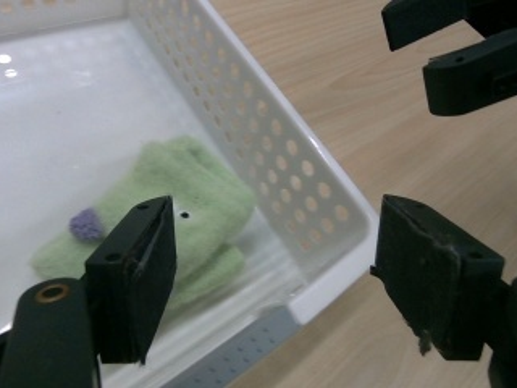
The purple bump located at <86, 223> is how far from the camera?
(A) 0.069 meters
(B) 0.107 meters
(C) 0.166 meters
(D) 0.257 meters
C
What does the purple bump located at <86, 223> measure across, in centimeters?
1.3 centimeters
